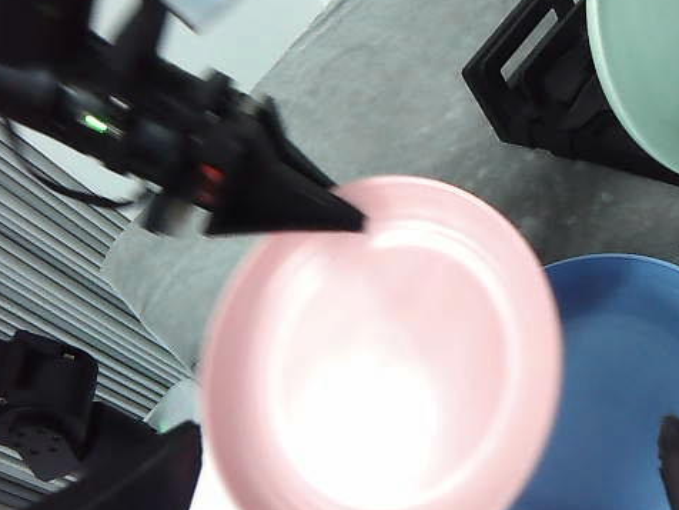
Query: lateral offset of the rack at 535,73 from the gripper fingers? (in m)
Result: 0.079 meters right
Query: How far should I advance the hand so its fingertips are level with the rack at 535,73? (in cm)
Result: 40.8 centimeters
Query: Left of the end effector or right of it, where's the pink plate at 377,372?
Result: left
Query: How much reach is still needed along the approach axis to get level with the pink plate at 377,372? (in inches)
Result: 7.6 inches
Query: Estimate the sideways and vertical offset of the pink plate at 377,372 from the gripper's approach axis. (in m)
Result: 0.029 meters left, then 0.092 meters down
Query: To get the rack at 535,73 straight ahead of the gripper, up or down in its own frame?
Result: up
